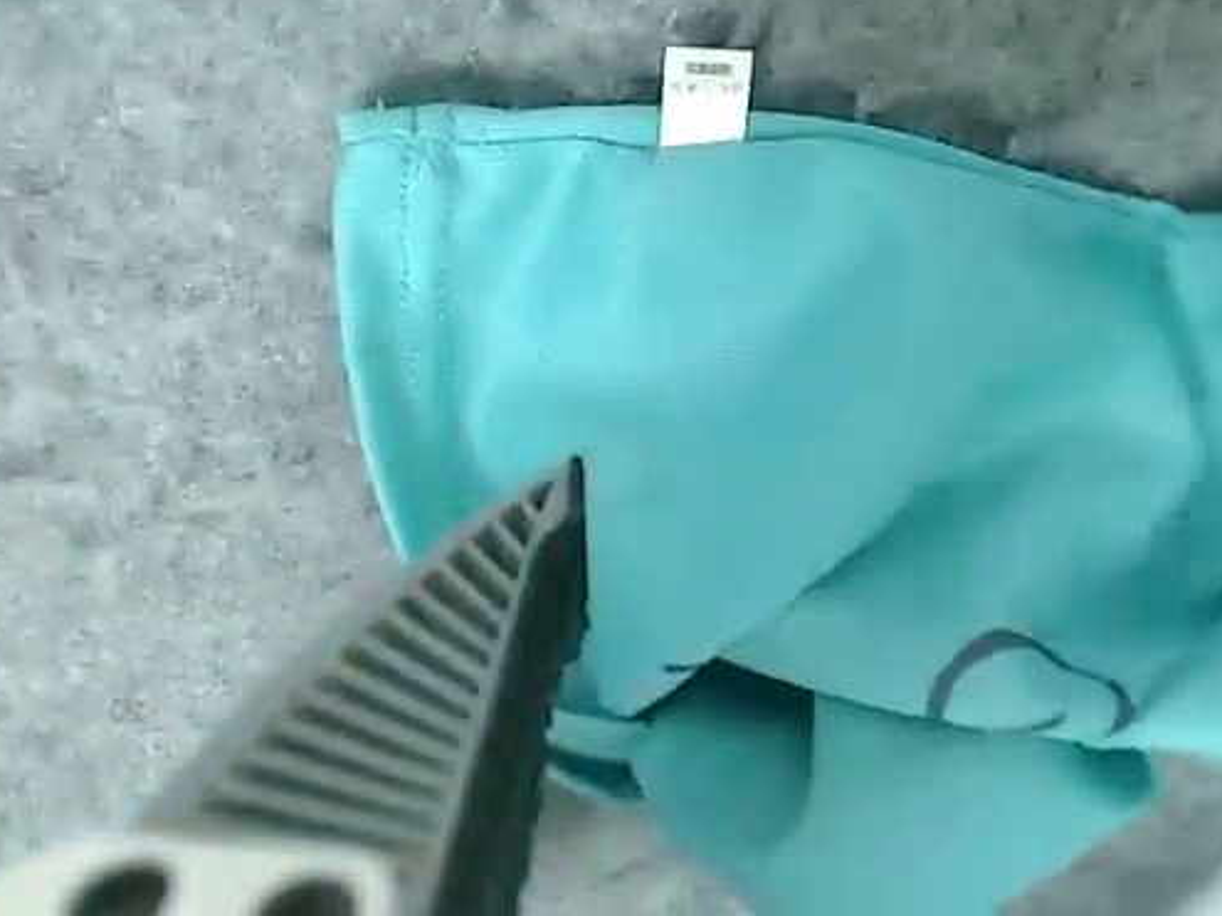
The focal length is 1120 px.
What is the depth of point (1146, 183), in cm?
17.4
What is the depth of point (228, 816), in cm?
8.1
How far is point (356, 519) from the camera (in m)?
0.202
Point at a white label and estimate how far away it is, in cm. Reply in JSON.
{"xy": [707, 95], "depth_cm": 16.6}
